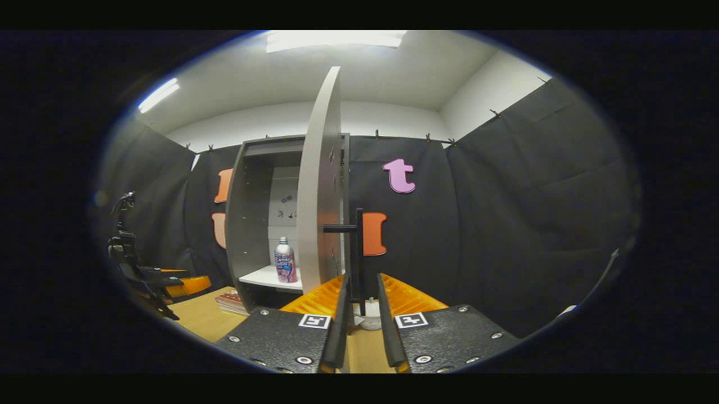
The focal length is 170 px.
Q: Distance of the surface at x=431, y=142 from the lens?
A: approx. 102.7cm
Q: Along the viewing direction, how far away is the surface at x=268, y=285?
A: approx. 49.7cm
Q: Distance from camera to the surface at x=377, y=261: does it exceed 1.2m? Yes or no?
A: no
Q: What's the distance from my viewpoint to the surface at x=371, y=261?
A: approx. 89.4cm
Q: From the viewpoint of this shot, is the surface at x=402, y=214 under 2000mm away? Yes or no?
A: yes
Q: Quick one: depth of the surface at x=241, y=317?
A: approx. 45.3cm
